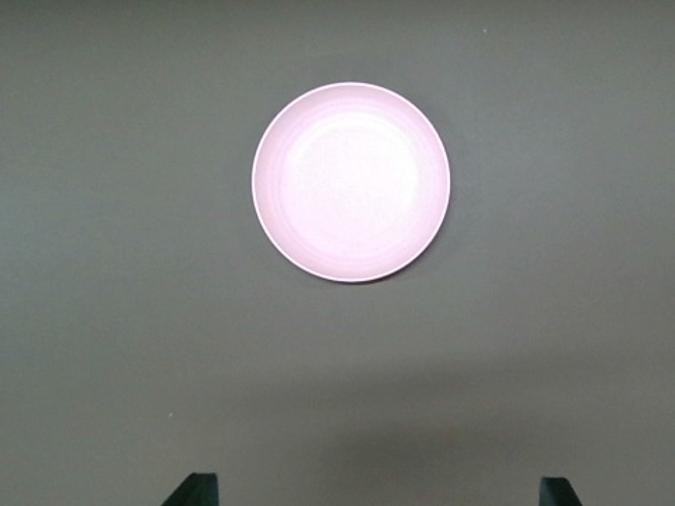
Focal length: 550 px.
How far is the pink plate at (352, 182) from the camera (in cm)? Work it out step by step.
Actual span ≈ 19.9 cm
Edge pixels: (280, 111), (421, 252)
Apparent span = √((421 − 280)² + (252 − 111)²) = 199 px
Depth = focal length × actual span / apparent span = 550 × 19.9 / 199 = 55.0 cm
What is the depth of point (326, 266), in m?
0.558
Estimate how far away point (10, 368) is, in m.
0.579
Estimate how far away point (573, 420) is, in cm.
57.6
